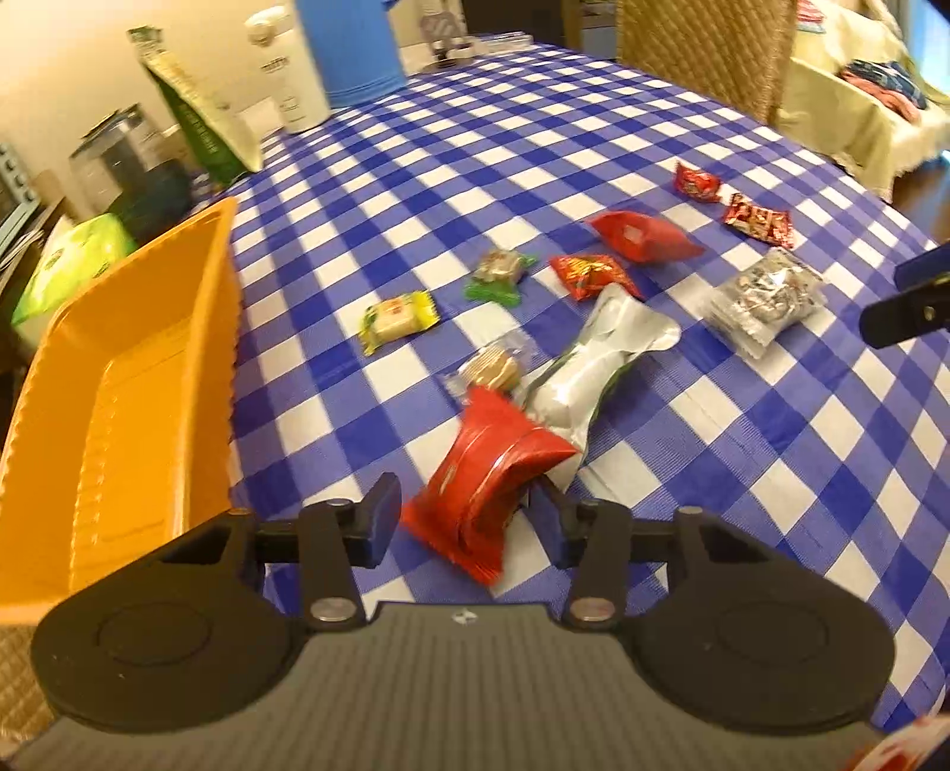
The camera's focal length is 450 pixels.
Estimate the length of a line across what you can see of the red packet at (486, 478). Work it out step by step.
Actual size ≈ 6.2 cm
Edge pixels: (439, 554), (527, 415)
Size in pixels = √((527 − 439)² + (554 − 415)²) = 165 px
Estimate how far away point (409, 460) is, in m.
0.198
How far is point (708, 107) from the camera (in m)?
0.378
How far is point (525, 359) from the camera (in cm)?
21.8
